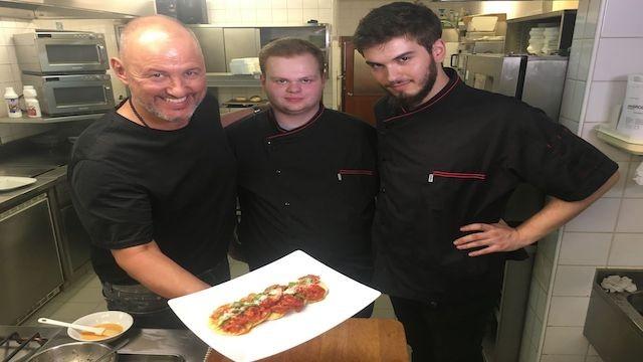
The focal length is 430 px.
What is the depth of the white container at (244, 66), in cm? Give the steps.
Edge pixels: (229, 66), (260, 66)
Physical size ~ 31.4 cm
Size in pixels = 260 - 229 = 31 px
Distance = focal length * physical size / size in pixels = 430 * 31.4 / 31 = 435.5 cm
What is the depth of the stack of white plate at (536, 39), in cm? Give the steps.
Edge pixels: (538, 27), (533, 54)
Physical size ~ 13.2 cm
Size in pixels = sqrt((538 - 533)**2 + (54 - 27)**2) = 27 px
Distance = focal length * physical size / size in pixels = 430 * 13.2 / 27 = 210.2 cm
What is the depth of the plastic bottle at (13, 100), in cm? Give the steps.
Edge pixels: (9, 86), (15, 117)
Physical size ~ 21.8 cm
Size in pixels = sqrt((15 - 9)**2 + (117 - 86)**2) = 32 px
Distance = focal length * physical size / size in pixels = 430 * 21.8 / 32 = 292.9 cm
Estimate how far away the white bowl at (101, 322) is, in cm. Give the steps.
Edge pixels: (67, 328), (131, 327)
Physical size ~ 17.0 cm
Size in pixels = sqrt((131 - 67)**2 + (328 - 327)**2) = 64 px
Distance = focal length * physical size / size in pixels = 430 * 17.0 / 64 = 114.2 cm
